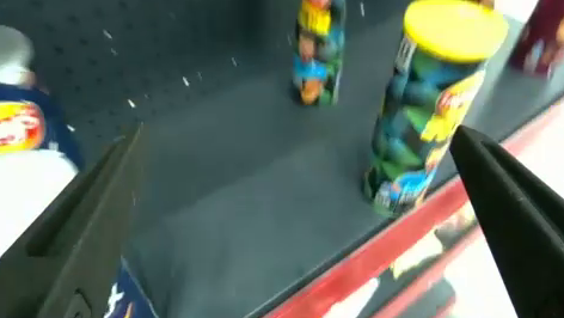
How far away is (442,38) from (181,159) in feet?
1.012

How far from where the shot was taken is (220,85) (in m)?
0.542

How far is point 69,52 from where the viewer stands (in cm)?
41.4

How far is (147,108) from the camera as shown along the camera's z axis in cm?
49.9

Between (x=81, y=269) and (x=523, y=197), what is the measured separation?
0.103 m

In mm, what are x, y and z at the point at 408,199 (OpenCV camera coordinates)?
(129, 41, 402)

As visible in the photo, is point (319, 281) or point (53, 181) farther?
point (319, 281)

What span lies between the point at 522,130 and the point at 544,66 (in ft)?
0.477

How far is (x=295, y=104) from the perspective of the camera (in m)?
0.523

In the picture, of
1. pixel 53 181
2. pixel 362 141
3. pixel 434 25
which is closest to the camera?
pixel 53 181

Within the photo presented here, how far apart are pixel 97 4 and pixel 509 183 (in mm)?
427

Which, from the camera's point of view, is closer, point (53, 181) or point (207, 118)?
point (53, 181)

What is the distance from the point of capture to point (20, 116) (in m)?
0.270

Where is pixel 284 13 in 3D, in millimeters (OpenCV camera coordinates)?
(5, -203, 546)

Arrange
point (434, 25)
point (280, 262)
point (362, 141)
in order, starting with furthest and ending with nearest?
1. point (362, 141)
2. point (280, 262)
3. point (434, 25)

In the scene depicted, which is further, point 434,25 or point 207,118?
point 207,118

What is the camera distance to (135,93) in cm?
48.3

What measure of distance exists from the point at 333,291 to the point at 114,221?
0.318 meters

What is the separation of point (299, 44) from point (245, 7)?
9.8 centimetres

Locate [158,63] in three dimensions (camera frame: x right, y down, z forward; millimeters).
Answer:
(-152, -117, 480)

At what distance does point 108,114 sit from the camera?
47.6 centimetres

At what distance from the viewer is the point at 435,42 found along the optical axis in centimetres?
28.2

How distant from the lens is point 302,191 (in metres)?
0.432
